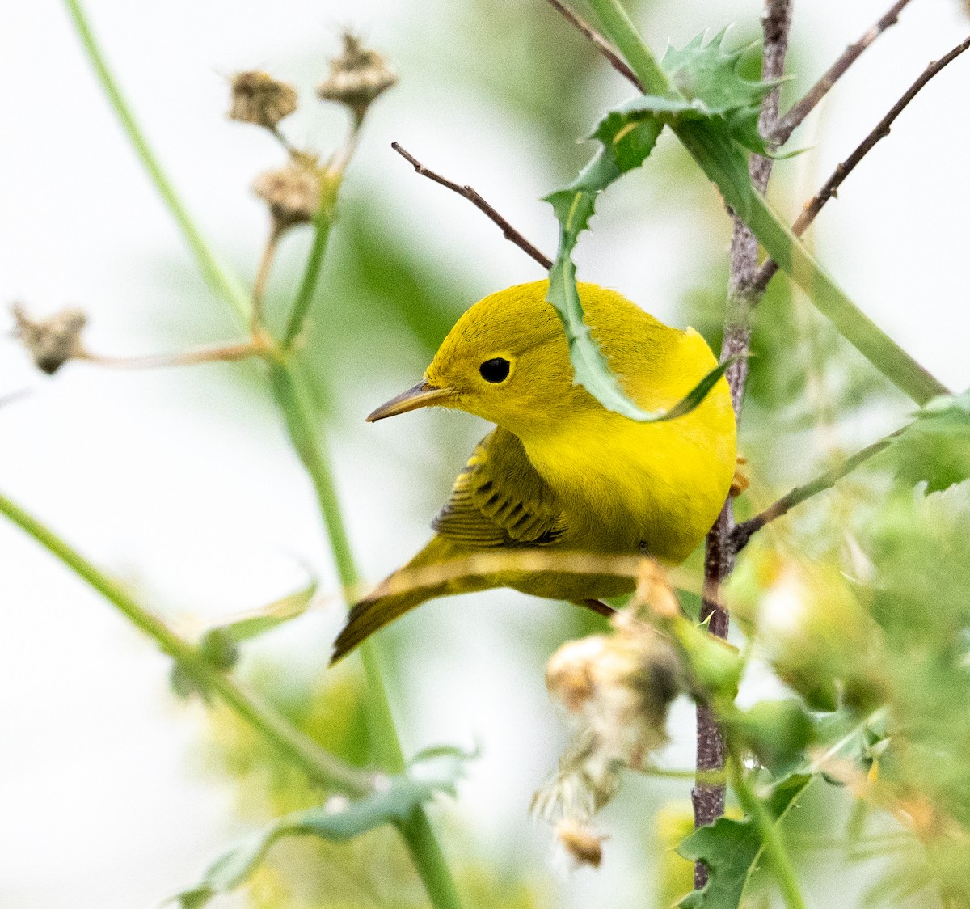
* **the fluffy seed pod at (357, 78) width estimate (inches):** 0.4
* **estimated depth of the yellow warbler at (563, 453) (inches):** 14.0
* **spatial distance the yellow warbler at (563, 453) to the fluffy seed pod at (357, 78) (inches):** 3.4
